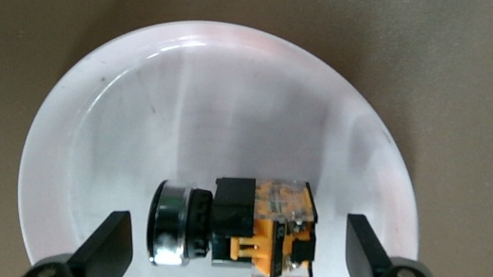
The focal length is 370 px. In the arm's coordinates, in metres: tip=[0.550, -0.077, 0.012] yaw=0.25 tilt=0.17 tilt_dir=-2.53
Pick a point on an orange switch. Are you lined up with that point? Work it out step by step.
Orange switch: at (263, 233)
Going straight down, the gripper lands at: (242, 222)
Offset right in the picture ≈ 0.012 m
Offset up in the picture ≈ 0.008 m (measured parallel to the ground, though from here the point appears below the landing spot)
Picture right, in the arm's axes = (cos(yaw), sin(yaw)) = (cos(0.25), sin(0.25)) = (0.969, 0.247)
Picture up, in the arm's axes = (-sin(yaw), cos(yaw)) = (-0.247, 0.969)
Move = offset right × picture right + offset up × picture up = 0.012 × (0.969, 0.247) + 0.008 × (-0.247, 0.969) = (0.010, 0.011) m
Target = tip + move = (0.550, -0.077) + (0.010, 0.011) = (0.560, -0.066) m
Length of the move = √(0.010² + 0.011²) = 0.015 m
Lined up (within 0.02 m)? 0.015 < 0.02, so yes
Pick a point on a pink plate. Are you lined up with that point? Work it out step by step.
Pink plate: at (199, 96)
Going straight down, the gripper lands at: (242, 222)
Offset right in the picture ≈ -0.021 m
Offset up in the picture ≈ 0.055 m
Picture right, in the arm's axes = (cos(yaw), sin(yaw)) = (cos(0.25), sin(0.25)) = (0.969, 0.247)
Picture up, in the arm's axes = (-sin(yaw), cos(yaw)) = (-0.247, 0.969)
Move = offset right × picture right + offset up × picture up = -0.021 × (0.969, 0.247) + 0.055 × (-0.247, 0.969) = (-0.034, 0.048) m
Target = tip + move = (0.550, -0.077) + (-0.034, 0.048) = (0.516, -0.029) m
Length of the move = √((-0.034)² + 0.048²) = 0.059 m
Lined up (within 0.02 m)? 0.059 ≥ 0.02, so no
